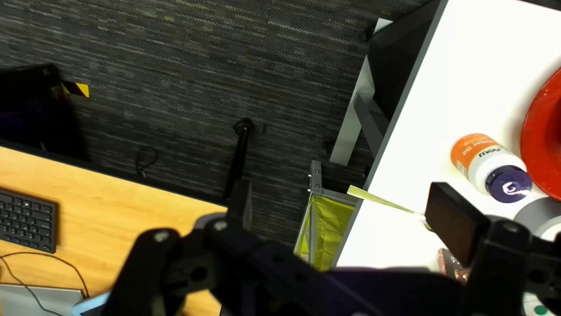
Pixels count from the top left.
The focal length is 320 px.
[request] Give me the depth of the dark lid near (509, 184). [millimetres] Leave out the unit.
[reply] 409
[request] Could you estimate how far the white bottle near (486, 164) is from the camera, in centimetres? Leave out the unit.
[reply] 42.2
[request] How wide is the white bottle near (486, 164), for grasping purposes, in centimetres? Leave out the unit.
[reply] 6.5
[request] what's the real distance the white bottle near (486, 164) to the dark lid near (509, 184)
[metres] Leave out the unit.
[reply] 0.034
